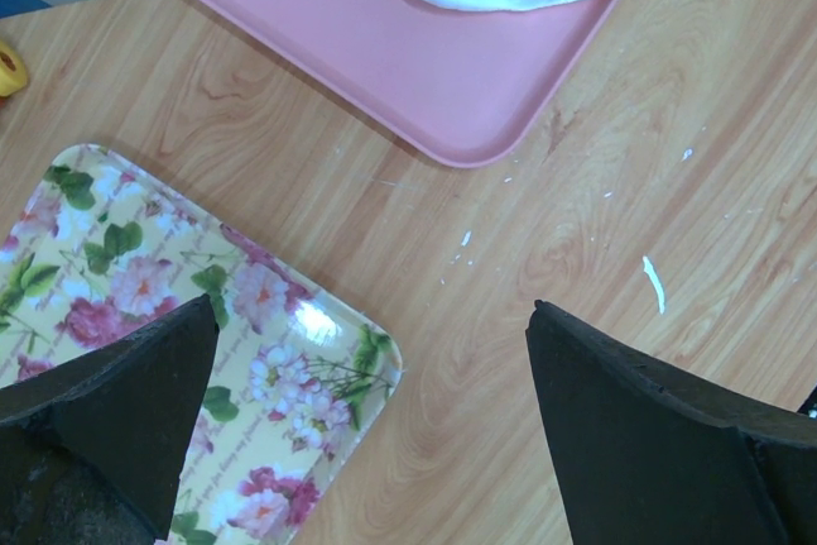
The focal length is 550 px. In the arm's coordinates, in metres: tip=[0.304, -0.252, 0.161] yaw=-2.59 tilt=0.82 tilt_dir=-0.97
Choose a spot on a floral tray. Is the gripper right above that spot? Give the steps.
Floral tray: at (119, 251)
Where the gripper would land: (384, 258)
Gap right in the picture ≈ -0.144 m
Gap up in the picture ≈ 0.003 m
Picture right, in the arm's axes = (cos(yaw), sin(yaw)) = (cos(-2.59), sin(-2.59)) = (-0.852, -0.524)
Picture up, in the arm's axes = (-sin(yaw), cos(yaw)) = (0.524, -0.852)
Move = gap right × picture right + gap up × picture up = -0.144 × (-0.852, -0.524) + 0.003 × (0.524, -0.852) = (0.124, 0.073) m
New position = tip + move = (0.304, -0.252) + (0.124, 0.073) = (0.428, -0.179) m
Length of the move = √(0.124² + 0.073²) = 0.144 m
Lined up (within 0.02 m)? 0.144 ≥ 0.02, so no
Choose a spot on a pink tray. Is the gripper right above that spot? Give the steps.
Pink tray: at (453, 76)
Where the gripper would land: (384, 258)
Gap right in the picture ≈ 0.035 m
Gap up in the picture ≈ 0.097 m
Picture right, in the arm's axes = (cos(yaw), sin(yaw)) = (cos(-2.59), sin(-2.59)) = (-0.852, -0.524)
Picture up, in the arm's axes = (-sin(yaw), cos(yaw)) = (0.524, -0.852)
Move = gap right × picture right + gap up × picture up = 0.035 × (-0.852, -0.524) + 0.097 × (0.524, -0.852) = (0.021, -0.101) m
New position = tip + move = (0.304, -0.252) + (0.021, -0.101) = (0.325, -0.353) m
Length of the move = √(0.021² + (-0.101)²) = 0.103 m
Lined up (within 0.02 m)? 0.103 ≥ 0.02, so no
